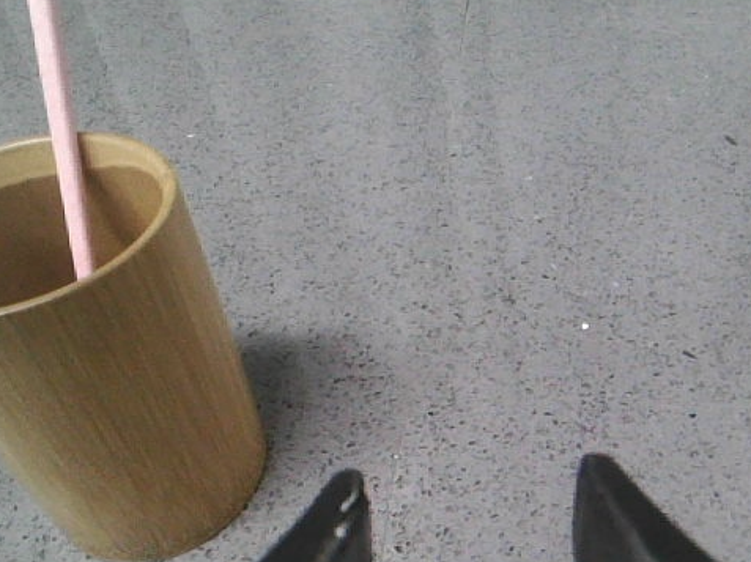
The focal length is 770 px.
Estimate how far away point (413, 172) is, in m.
0.441
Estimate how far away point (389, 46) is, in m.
0.543
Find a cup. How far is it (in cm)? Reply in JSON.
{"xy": [109, 391], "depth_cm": 21.5}
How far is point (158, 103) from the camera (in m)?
0.495
